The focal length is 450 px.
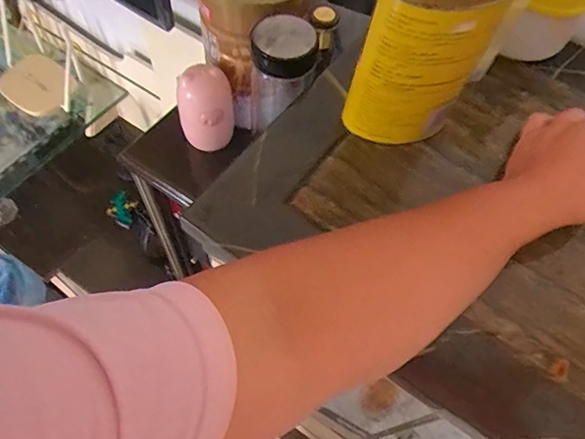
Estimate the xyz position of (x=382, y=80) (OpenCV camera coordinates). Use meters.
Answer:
(0.069, -0.107, 0.350)

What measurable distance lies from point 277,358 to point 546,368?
0.692 feet

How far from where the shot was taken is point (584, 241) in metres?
0.376

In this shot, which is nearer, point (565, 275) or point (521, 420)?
point (521, 420)

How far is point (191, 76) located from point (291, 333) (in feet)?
1.109

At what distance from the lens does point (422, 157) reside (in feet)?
1.360

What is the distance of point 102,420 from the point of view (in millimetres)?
179

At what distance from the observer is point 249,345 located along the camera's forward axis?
0.249 meters

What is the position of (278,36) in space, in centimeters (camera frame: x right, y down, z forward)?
(-1.3, -17.1, 42.3)

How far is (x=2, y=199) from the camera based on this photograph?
107.4cm

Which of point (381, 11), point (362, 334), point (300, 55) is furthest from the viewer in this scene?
point (300, 55)

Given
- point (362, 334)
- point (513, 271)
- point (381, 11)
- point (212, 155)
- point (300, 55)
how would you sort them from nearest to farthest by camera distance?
point (362, 334) < point (381, 11) < point (513, 271) < point (300, 55) < point (212, 155)

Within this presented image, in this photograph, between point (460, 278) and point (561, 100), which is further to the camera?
point (561, 100)

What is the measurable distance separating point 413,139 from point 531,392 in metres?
0.225

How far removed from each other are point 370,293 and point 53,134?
1260 mm

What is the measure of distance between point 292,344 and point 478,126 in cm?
29.2

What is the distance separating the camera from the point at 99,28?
3.856 feet

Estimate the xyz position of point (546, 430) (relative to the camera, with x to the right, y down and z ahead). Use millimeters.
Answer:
(174, 144, 309)

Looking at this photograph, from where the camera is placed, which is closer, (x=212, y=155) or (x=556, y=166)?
(x=556, y=166)

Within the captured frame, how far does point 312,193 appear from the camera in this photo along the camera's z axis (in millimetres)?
379

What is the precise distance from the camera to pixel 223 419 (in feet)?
0.729

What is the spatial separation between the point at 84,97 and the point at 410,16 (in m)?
1.020

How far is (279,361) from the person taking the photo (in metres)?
0.257
